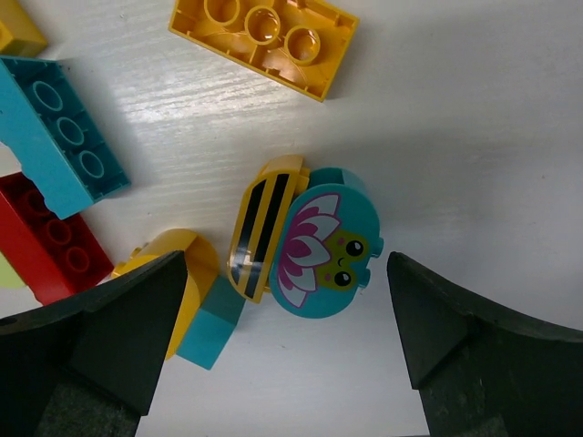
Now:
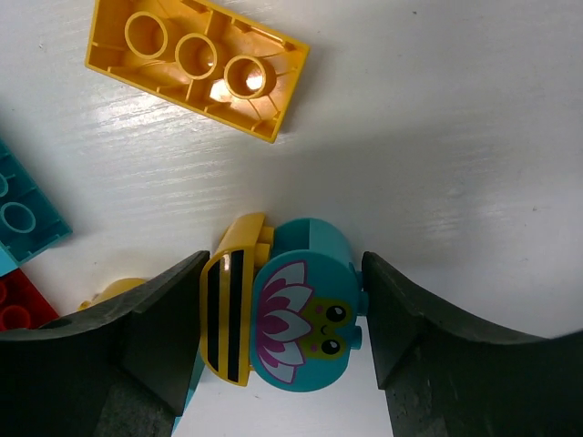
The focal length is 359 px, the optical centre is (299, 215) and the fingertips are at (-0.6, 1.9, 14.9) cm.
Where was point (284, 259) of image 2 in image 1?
[321, 189]
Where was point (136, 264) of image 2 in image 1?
[184, 216]
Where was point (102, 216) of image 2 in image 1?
[159, 170]
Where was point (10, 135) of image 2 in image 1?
[86, 93]
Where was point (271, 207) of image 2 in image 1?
[308, 158]
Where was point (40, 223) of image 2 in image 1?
[107, 172]
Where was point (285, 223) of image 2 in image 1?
[320, 168]
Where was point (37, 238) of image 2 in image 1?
[105, 184]
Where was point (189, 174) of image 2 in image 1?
[239, 134]
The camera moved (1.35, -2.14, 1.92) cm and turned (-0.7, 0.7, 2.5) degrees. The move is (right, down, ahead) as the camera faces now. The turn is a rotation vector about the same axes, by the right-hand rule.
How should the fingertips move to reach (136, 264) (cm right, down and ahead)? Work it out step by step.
In image 1: (184, 216)
Lens distortion: small
Corrected for the turn = (184, 216) rotated by (0.7, -0.7, -2.5) degrees = (179, 217)
Shift in y = 217 - 264 = -47 px
Pixels from centre = 217 - 215 = 2 px
Depth = (focal length * move down - pixels from centre * move ahead) / shift = (359 * (-2.14) - 2 * 1.92) / (-47) = (-768.26 - 3.84) / (-47) = -772.1 / (-47) = 16.4 cm
Right of the camera = (x - centre x) * depth / focal length = (136 - 299) * 16.4 / 359 = -7.4 cm
Down from the camera = (y - centre y) * depth / focal length = (264 - 215) * 16.4 / 359 = 2.2 cm
From the fingertips = (right, down, depth) - fingertips = (-7.4, 2.2, 16.4) - (-0.6, 1.9, 14.9) = (-6.8, 0.3, 1.5) cm
Would closing now pinch that exact spot? no
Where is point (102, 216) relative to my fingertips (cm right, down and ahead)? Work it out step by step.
In image 1: (159, 170)
Lens distortion: small
Corrected for the turn = (159, 170) rotated by (0.7, -0.7, -2.5) degrees = (152, 172)
Shift in x = 152 - 102 = 50 px
Pixels from centre = 152 - 299 = -147 px
Depth = (focal length * move right - pixels from centre * move ahead) / shift = (359 * 1.35 - (-147) * 1.92) / 50 = (484.65 - (-282.24)) / 50 = 766.89 / 50 = 15.3 cm
Right of the camera = (x - centre x) * depth / focal length = (102 - 299) * 15.3 / 359 = -8.4 cm
Down from the camera = (y - centre y) * depth / focal length = (216 - 215) * 15.3 / 359 = 0.0 cm
From the fingertips = (right, down, depth) - fingertips = (-8.4, 0.0, 15.3) - (-0.6, 1.9, 14.9) = (-7.8, -1.9, 0.4) cm
Would closing now pinch that exact spot? no
